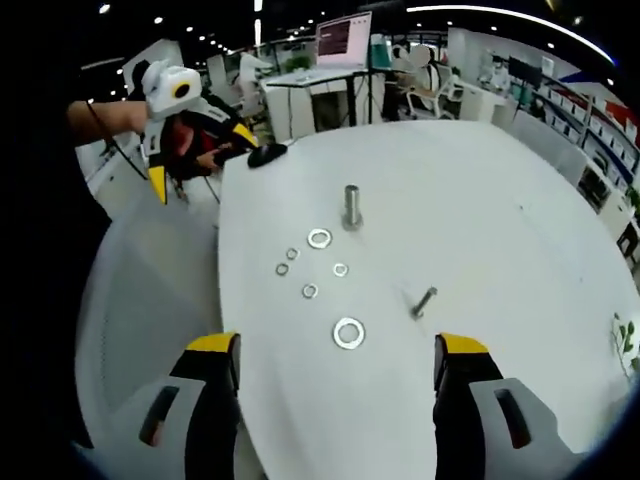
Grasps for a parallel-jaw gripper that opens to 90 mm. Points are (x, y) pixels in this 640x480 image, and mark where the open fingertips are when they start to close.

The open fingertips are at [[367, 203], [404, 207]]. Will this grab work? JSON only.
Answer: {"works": false, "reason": "misses"}

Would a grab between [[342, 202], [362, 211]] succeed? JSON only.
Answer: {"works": true}

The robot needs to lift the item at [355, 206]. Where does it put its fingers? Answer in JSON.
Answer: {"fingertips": [[334, 204], [371, 208]]}

